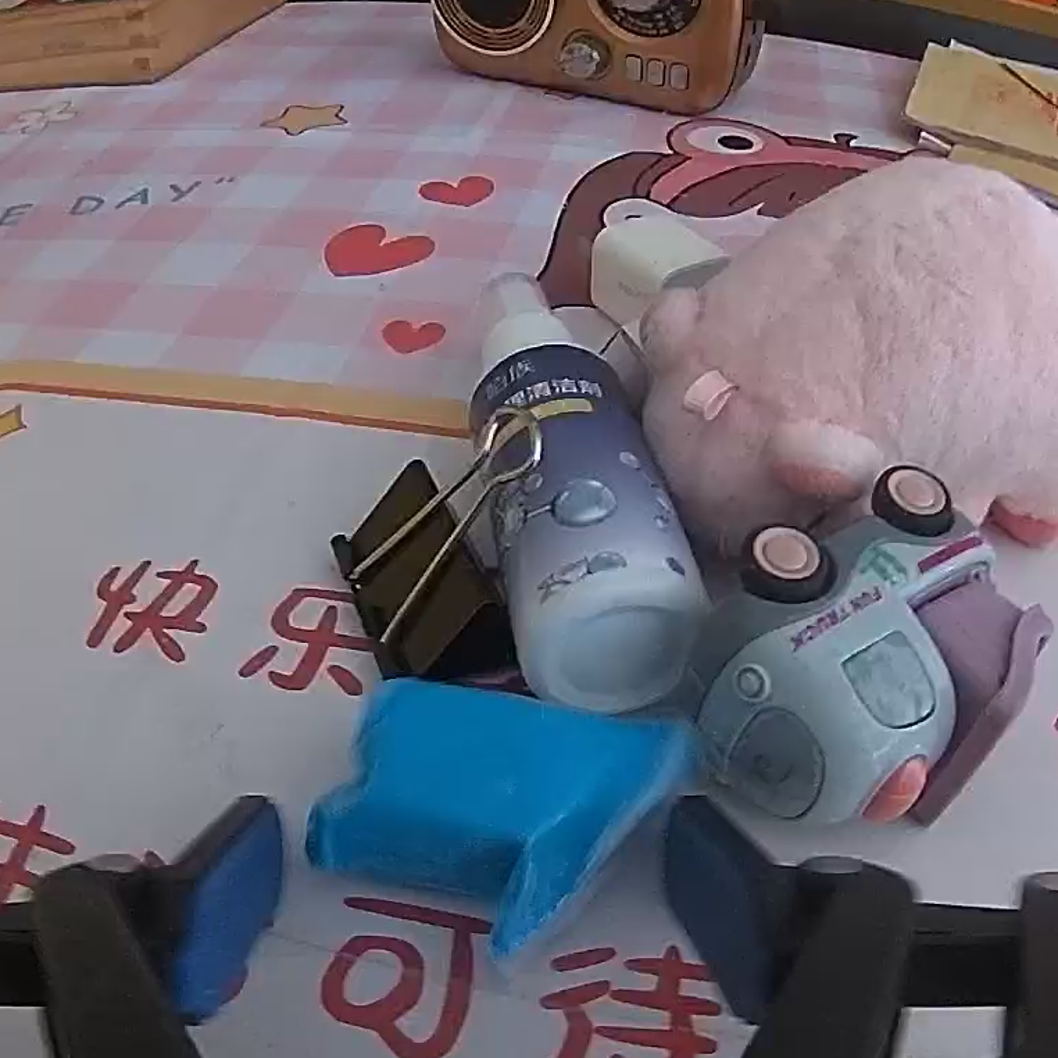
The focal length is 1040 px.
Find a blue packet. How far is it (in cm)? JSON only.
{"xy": [493, 828], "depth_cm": 13.0}
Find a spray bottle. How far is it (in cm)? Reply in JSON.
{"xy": [592, 536], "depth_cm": 16.8}
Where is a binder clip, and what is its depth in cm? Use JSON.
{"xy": [425, 567], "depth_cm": 19.2}
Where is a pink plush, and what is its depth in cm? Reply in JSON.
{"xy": [897, 356], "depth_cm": 16.6}
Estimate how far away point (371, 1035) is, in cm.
14.6
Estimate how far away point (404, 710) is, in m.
0.147
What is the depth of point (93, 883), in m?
0.089
